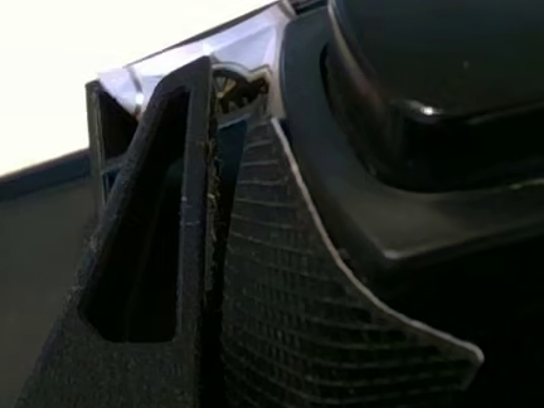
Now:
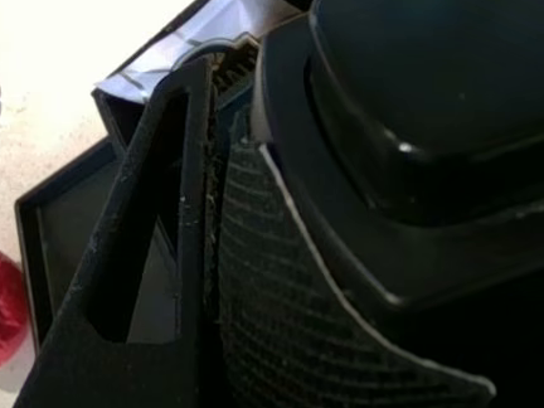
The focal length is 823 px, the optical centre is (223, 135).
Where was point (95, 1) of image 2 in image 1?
[89, 35]
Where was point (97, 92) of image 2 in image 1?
[93, 84]
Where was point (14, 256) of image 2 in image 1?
out of view
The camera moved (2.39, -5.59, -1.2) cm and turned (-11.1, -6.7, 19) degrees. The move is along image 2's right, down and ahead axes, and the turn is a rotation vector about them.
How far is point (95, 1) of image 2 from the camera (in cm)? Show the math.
In image 1: (89, 35)
Lens distortion: small
With the camera's turn undone = (89, 35) rotated by (11.1, 6.7, -19) degrees = (129, -92)
Shift in y = -92 - 1 = -93 px
Pixels from centre = -92 - 135 = -227 px
Depth = (focal length * move down - pixels from centre * move ahead) / shift = (823 * (-5.59) - (-227) * (-1.2)) / (-93) = (-4600.57 - 272.4) / (-93) = -4872.97 / (-93) = 52.4 cm
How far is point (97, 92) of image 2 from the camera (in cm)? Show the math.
In image 1: (93, 84)
Lens distortion: small
With the camera's turn undone = (93, 84) rotated by (11.1, 6.7, -19) degrees = (151, -45)
Shift in y = -45 - 92 = -137 px
Pixels from centre = -45 - 135 = -180 px
Depth = (focal length * move down - pixels from centre * move ahead) / shift = (823 * (-5.59) - (-180) * (-1.2)) / (-137) = (-4600.57 - 216) / (-137) = -4816.57 / (-137) = 35.2 cm
